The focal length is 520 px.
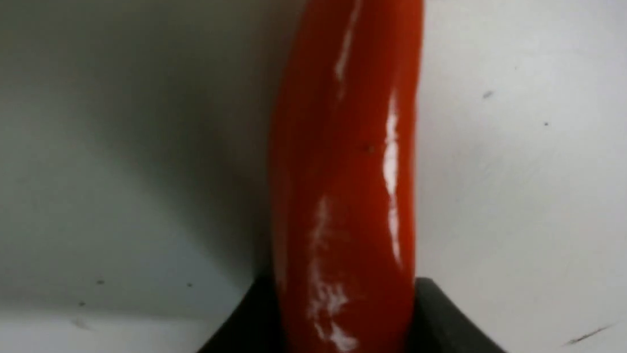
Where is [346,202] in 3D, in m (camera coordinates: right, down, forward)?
(0.005, 0.004, 0.083)

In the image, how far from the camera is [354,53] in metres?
0.074

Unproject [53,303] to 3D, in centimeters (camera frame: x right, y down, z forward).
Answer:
(-5.2, 2.5, 10.5)

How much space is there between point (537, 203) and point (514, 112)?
0.128ft

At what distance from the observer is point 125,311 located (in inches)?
4.50

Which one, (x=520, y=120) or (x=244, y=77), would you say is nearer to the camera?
(x=244, y=77)

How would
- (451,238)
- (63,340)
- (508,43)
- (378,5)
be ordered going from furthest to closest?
(451,238) > (63,340) > (508,43) > (378,5)

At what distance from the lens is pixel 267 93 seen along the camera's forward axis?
8.7 centimetres

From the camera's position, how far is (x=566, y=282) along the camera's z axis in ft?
0.585

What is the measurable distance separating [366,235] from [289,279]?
16mm

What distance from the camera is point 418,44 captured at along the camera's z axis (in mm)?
78

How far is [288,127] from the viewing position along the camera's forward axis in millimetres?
82

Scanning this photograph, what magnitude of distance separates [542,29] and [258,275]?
0.255 ft

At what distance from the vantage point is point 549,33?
0.314ft

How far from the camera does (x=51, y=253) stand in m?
0.096

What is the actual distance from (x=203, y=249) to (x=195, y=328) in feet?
0.097

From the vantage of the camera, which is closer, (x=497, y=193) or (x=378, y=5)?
(x=378, y=5)

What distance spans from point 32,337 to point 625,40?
0.448 ft

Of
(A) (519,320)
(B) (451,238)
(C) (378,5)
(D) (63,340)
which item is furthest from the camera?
(A) (519,320)

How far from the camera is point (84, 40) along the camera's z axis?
71 mm

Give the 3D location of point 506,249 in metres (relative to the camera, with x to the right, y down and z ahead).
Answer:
(0.056, 0.021, 0.149)

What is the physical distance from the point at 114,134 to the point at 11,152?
0.015m

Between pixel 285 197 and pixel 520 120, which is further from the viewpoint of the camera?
pixel 520 120
